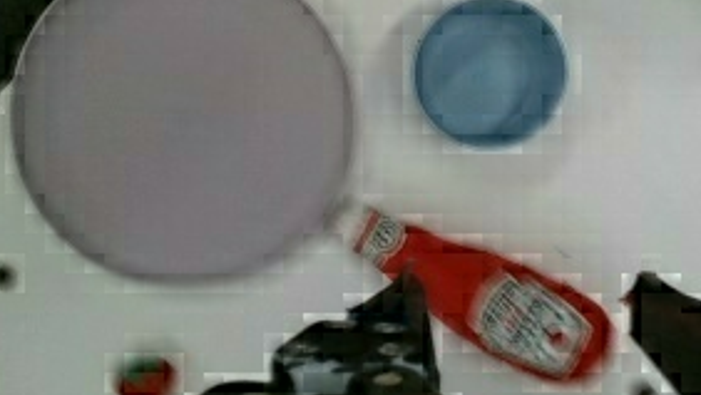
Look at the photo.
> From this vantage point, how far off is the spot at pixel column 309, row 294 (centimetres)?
Close to 58.4 centimetres.
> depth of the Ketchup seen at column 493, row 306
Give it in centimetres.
It's roughly 52.5 centimetres from the lens.
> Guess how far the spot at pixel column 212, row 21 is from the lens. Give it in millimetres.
Looks like 574 millimetres.
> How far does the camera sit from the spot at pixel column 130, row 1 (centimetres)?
It's 57.0 centimetres away.
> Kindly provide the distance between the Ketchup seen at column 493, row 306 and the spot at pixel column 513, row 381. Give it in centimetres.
Roughly 9.0 centimetres.
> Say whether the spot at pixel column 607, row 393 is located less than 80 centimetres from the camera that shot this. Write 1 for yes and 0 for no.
1
